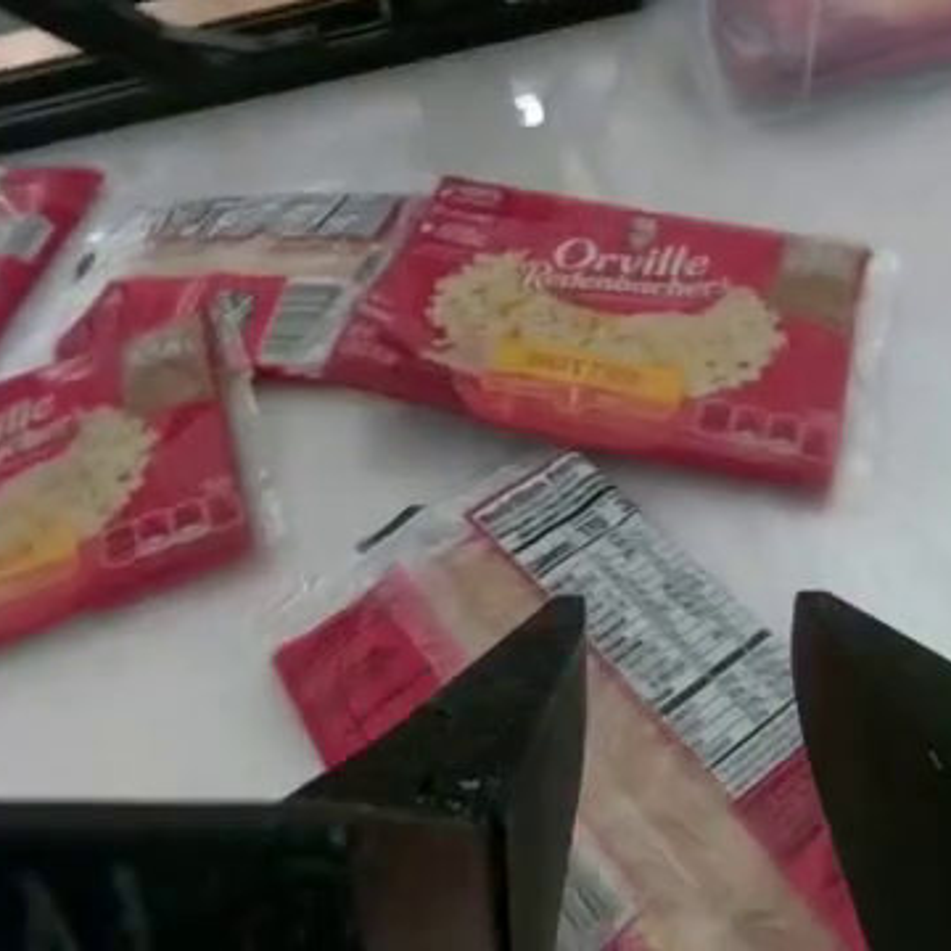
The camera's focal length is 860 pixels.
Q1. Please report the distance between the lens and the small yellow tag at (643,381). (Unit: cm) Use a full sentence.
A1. From where the picture was taken, the small yellow tag at (643,381) is about 25.3 centimeters away.

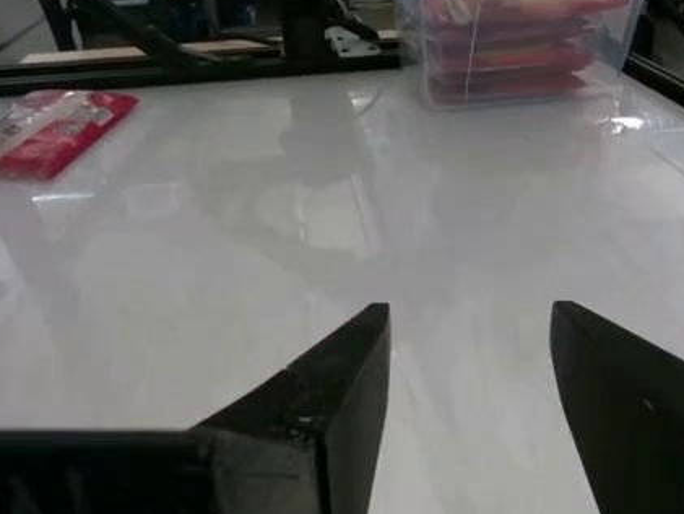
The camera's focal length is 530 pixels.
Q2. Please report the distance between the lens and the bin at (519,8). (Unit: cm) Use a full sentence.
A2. From where the picture was taken, the bin at (519,8) is about 46.2 centimeters away.

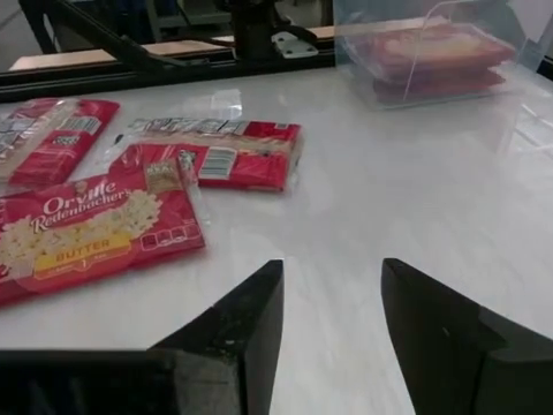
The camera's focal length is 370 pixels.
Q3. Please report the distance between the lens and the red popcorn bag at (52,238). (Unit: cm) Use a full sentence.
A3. From where the picture was taken, the red popcorn bag at (52,238) is about 25.4 centimeters away.

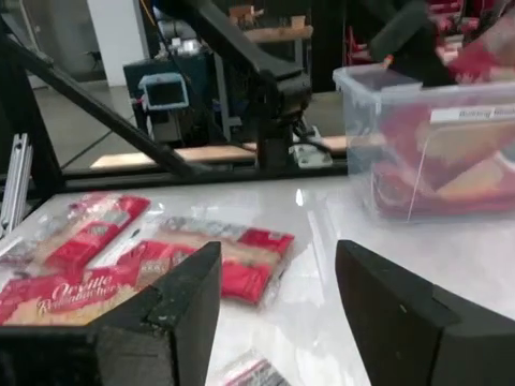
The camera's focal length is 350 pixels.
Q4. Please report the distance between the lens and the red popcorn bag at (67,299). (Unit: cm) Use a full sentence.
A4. From where the picture was taken, the red popcorn bag at (67,299) is about 29.2 centimeters away.

